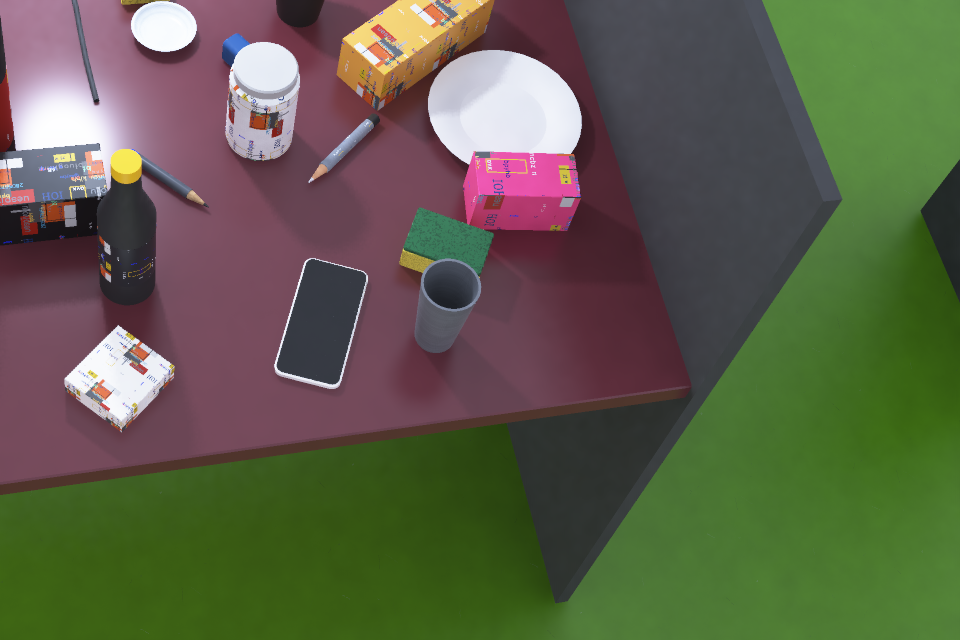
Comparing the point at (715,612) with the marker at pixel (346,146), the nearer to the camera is the marker at pixel (346,146).
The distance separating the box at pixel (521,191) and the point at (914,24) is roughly 1.64m.
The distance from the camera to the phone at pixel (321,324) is 1.75m.
